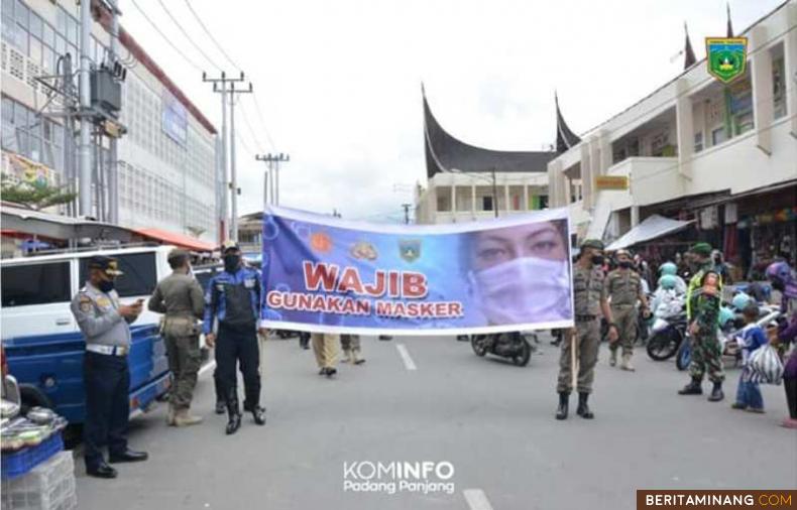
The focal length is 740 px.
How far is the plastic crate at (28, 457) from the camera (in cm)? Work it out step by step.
Endpoints: (0, 467), (63, 443)
Physical size ≈ 40.0 cm
Size in the image = √((63 - 0)² + (467 - 443)²) = 67 px
Depth = focal length · physical size / size in the image = 740 · 40.0 / 67 = 441.8 cm
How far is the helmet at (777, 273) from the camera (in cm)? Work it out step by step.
Endpoints: (765, 273), (792, 273)
Physical size ≈ 34.0 cm
Size in the image = 792 - 765 = 27 px
Depth = focal length · physical size / size in the image = 740 · 34.0 / 27 = 931.9 cm
